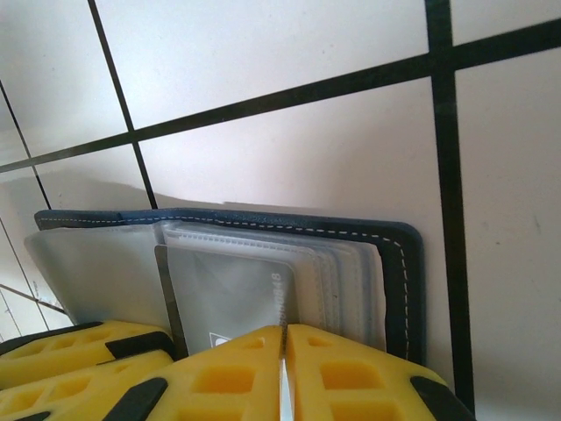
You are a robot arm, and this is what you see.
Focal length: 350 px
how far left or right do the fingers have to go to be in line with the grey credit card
Left 1.7cm

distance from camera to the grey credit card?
10.2cm

